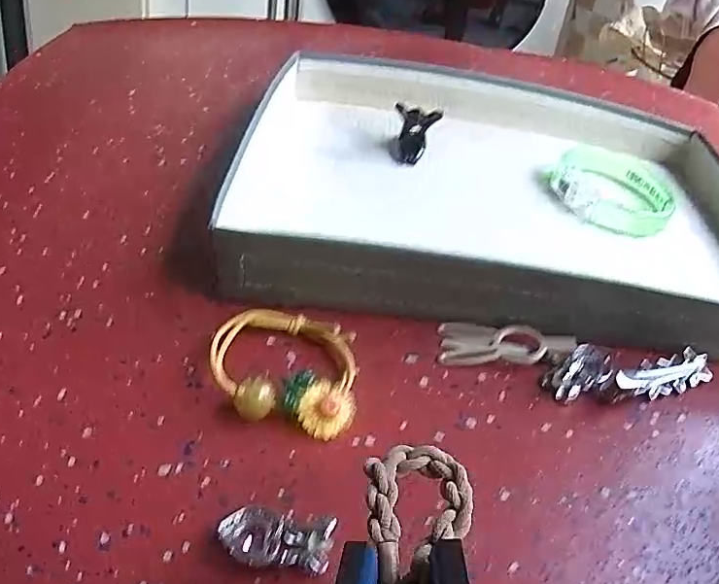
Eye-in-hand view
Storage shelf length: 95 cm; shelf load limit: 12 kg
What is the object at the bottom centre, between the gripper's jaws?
A brown braided cord loop
Check: the silver hair clip seen at (627,374) nearer than 29 centimetres to camera? True or false?
true
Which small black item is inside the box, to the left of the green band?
A small black clip
What's the range from the camera to the grey tray seen at (496,289)? Give it in centimeters. Tell me briefly.
It's 23.1 centimetres away.
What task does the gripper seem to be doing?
Putting small accessories into a box
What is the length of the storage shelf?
95 cm
